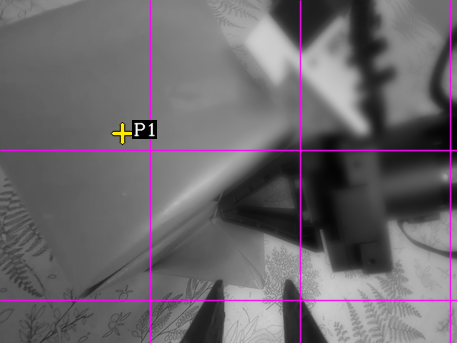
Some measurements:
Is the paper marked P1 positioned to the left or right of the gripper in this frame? left
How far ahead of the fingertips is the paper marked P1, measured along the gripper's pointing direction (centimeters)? approx. 3.8 cm
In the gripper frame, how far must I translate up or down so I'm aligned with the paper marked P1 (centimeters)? up by 6.3 cm
